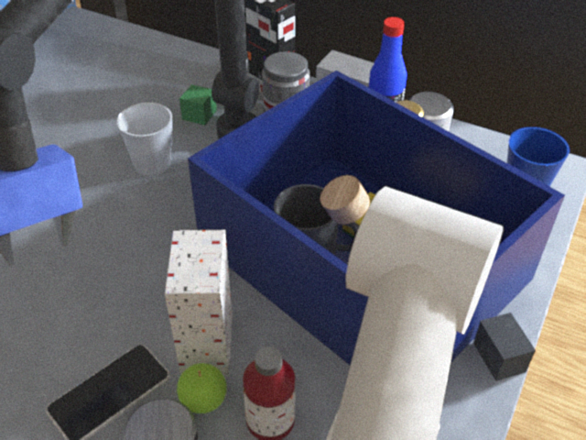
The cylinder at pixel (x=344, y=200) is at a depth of 37.4 inches.
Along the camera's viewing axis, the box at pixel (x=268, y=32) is 49.1 inches out.
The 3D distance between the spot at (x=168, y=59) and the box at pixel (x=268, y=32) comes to 11.2 inches.
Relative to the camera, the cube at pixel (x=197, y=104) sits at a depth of 49.7 inches.
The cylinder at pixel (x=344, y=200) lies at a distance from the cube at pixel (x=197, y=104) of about 16.9 inches.
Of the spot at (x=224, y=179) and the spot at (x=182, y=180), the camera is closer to the spot at (x=224, y=179).
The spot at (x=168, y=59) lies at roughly 56.7 inches from the camera.
